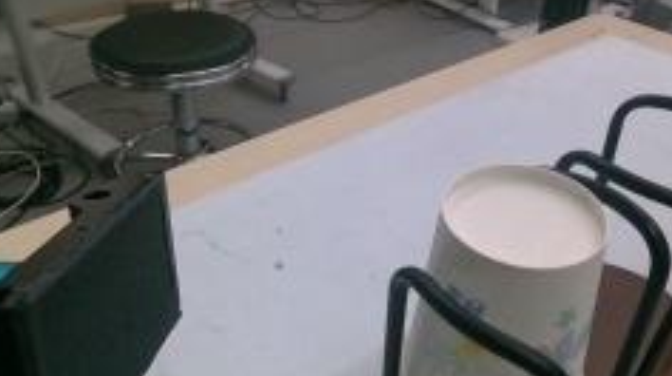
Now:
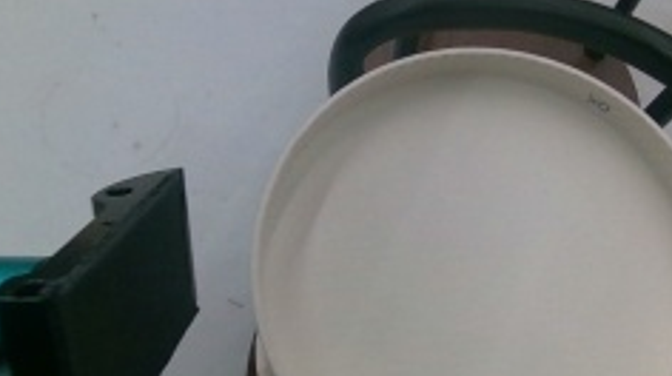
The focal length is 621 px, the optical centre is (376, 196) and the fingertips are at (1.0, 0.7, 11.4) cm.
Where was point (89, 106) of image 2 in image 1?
[358, 250]
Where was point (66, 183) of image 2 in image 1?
[328, 280]
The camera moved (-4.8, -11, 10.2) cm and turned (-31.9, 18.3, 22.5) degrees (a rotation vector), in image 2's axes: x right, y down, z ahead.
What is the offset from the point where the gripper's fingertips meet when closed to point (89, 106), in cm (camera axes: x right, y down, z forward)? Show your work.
Same point in image 1: (358, 250)
Lens distortion: small
With the camera's turn undone = (358, 250) rotated by (31.9, -18.3, -22.5) degrees = (86, -72)
Parallax in y = -72 − 106 = -178 px
Pixels from centre = -72 − 196 = -268 px
Depth = (focal length × move down − pixels from centre × move ahead) / parallax = (621 × (-11) − (-268) × 10.2) / (-178) = (-6831 − (-2733.6)) / (-178) = -4097.4 / (-178) = 23.0 cm
Right of the camera = (x − centre x) × depth / focal length = (89 − 376) × 23.0 / 621 = -10.6 cm
Down from the camera = (y − centre y) × depth / focal length = (106 − 196) × 23.0 / 621 = -3.3 cm
Offset = (right, down, depth) − fingertips = (-10.6, -3.3, 23.0) − (1.0, 0.7, 11.4) = (-11.6, -4.0, 11.6) cm
Between the fingers? no
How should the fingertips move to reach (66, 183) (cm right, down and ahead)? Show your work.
Same point in image 1: (328, 280)
Lens distortion: small
With the camera's turn undone = (328, 280) rotated by (31.9, -18.3, -22.5) degrees = (71, -24)
Parallax in y = -24 − 183 = -207 px
Pixels from centre = -24 − 196 = -220 px
Depth = (focal length × move down − pixels from centre × move ahead) / parallax = (621 × (-11) − (-220) × 10.2) / (-207) = (-6831 − (-2244)) / (-207) = -4587 / (-207) = 22.2 cm
Right of the camera = (x − centre x) × depth / focal length = (66 − 376) × 22.2 / 621 = -11.1 cm
Down from the camera = (y − centre y) × depth / focal length = (183 − 196) × 22.2 / 621 = -0.5 cm
Offset = (right, down, depth) − fingertips = (-11.1, -0.5, 22.2) − (1.0, 0.7, 11.4) = (-12.1, -1.2, 10.8) cm
Between the fingers? no
